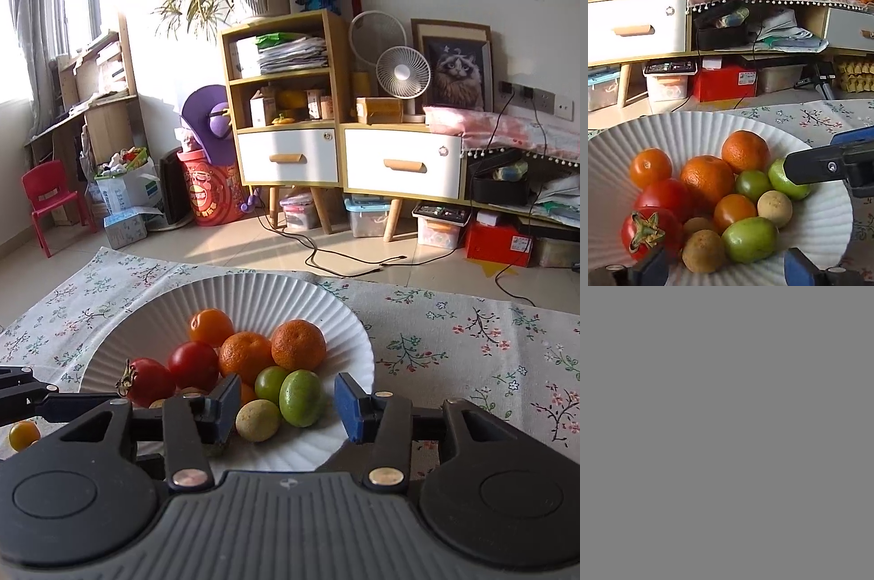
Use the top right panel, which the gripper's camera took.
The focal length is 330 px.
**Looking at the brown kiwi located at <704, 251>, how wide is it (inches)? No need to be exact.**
Looks like 1 in.

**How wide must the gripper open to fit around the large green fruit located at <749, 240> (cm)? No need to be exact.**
I'd estimate 3 cm.

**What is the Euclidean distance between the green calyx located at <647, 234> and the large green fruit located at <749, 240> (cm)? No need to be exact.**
roughly 6 cm

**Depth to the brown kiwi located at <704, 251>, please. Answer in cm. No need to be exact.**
The brown kiwi located at <704, 251> sits about 18 cm away.

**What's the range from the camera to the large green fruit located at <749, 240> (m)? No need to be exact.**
I'd estimate 0.18 m.

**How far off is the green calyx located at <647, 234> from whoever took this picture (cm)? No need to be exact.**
Roughly 17 cm.

